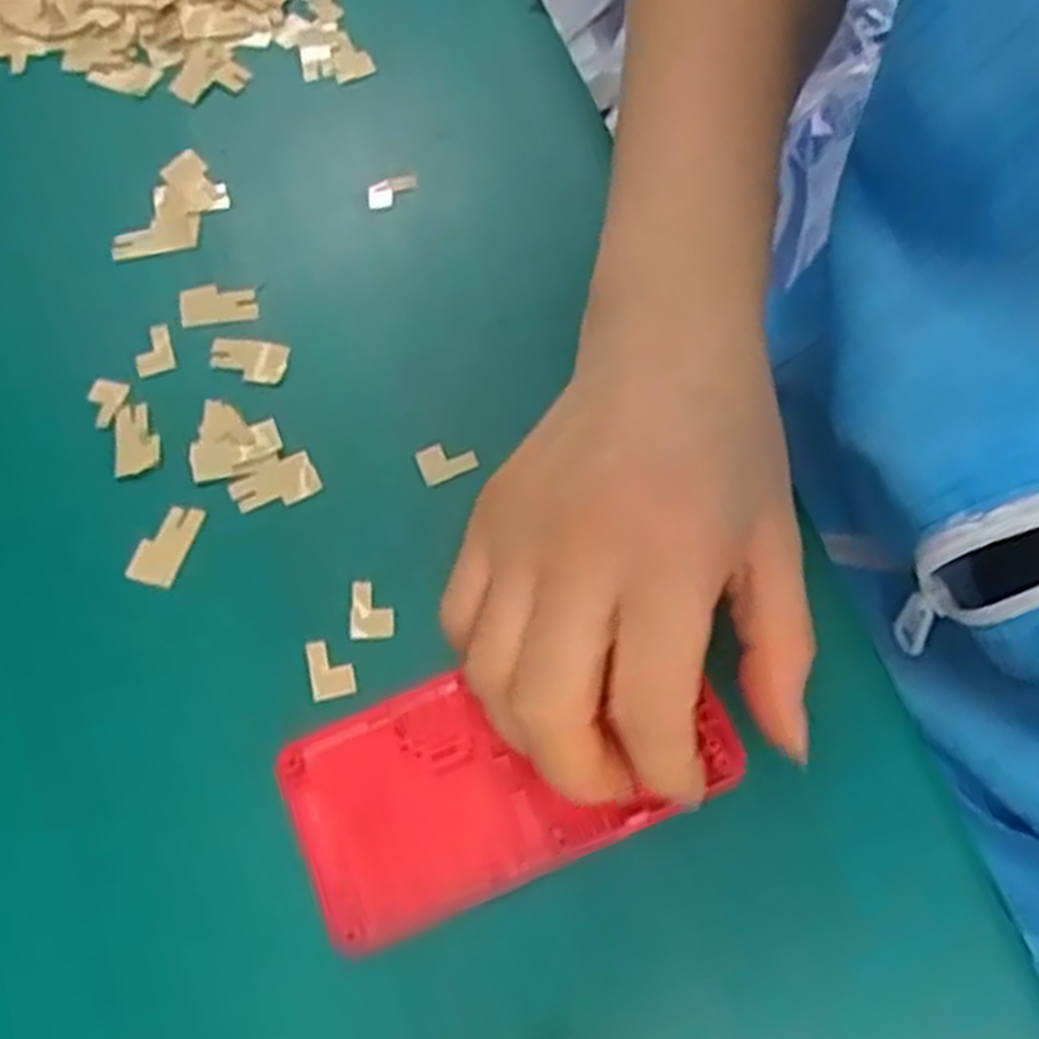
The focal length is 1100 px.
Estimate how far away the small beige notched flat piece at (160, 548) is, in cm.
35.3
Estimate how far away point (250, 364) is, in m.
0.375
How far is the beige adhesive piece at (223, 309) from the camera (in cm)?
39.0
